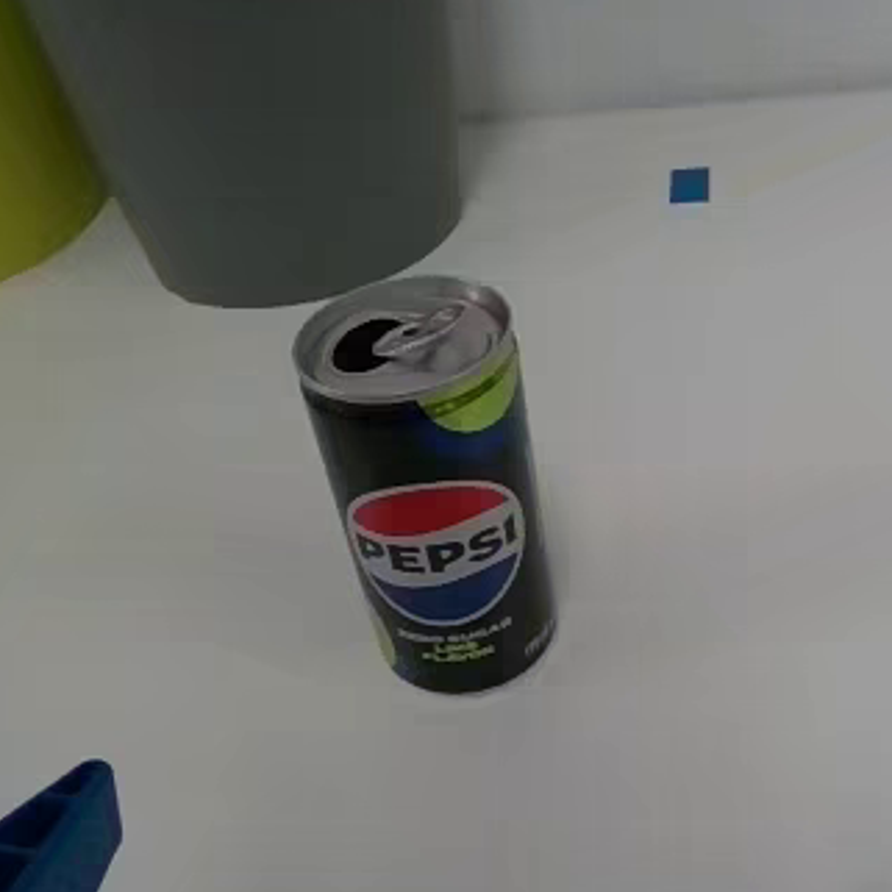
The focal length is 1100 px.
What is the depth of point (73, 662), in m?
0.33
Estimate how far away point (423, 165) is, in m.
0.48
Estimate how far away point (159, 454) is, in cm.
40.6
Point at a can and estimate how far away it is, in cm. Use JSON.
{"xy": [429, 484], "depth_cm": 25.1}
